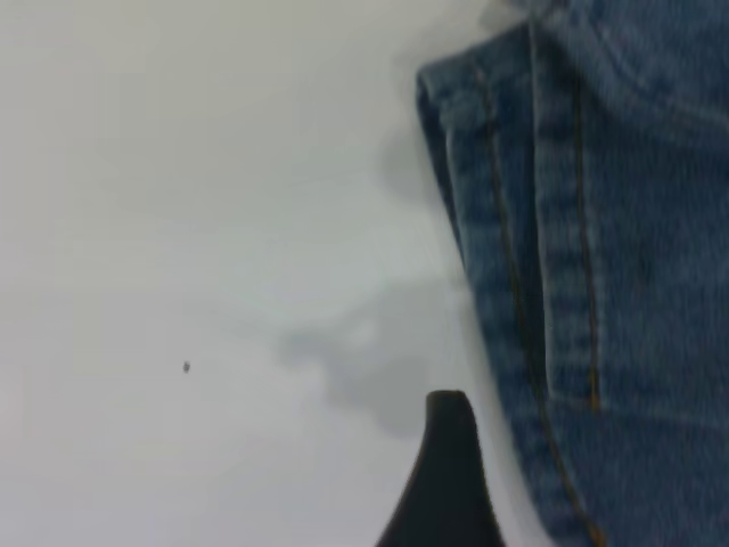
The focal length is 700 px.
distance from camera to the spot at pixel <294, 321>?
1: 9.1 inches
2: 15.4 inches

1: 9.1 inches

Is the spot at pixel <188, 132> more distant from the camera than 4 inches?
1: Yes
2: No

1: Yes

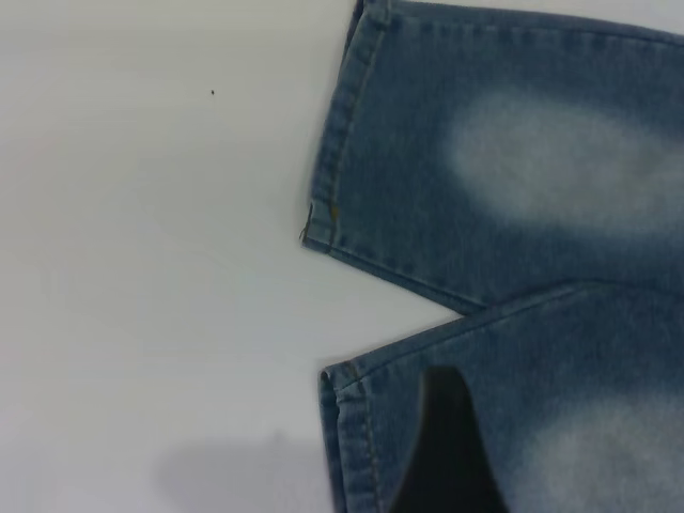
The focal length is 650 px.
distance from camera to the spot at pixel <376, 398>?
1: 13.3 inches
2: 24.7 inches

1: 13.3 inches

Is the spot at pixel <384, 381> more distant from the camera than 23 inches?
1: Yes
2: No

2: No

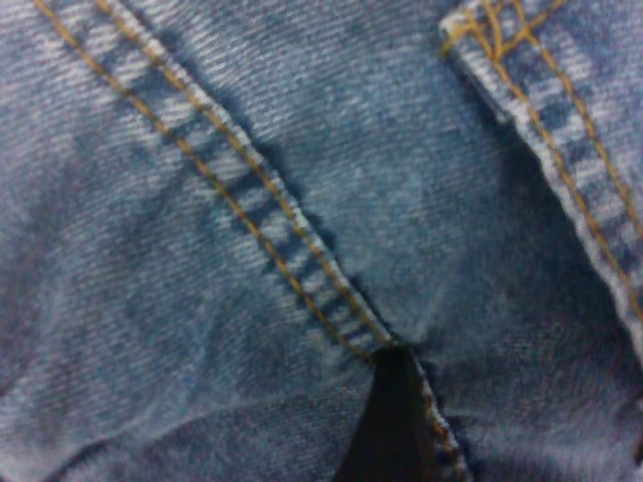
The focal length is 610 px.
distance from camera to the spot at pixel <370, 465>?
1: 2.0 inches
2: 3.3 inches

2: 3.3 inches

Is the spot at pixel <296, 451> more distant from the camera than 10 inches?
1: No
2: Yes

1: No

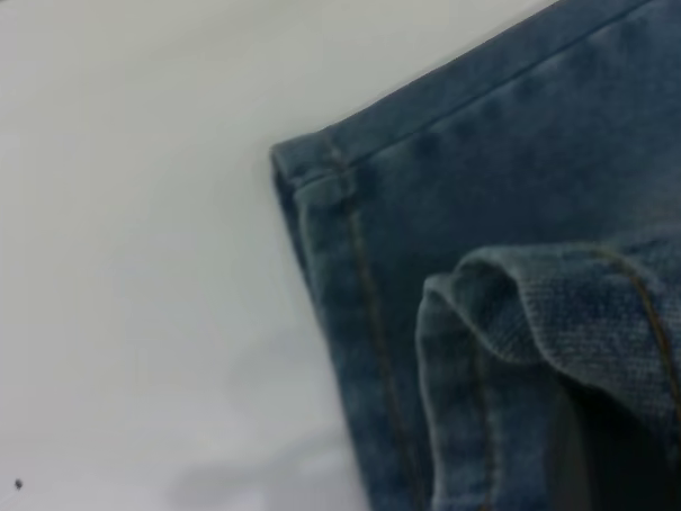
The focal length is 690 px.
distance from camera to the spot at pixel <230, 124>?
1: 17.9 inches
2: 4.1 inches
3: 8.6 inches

3: 8.6 inches

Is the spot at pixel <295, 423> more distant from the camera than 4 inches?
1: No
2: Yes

2: Yes

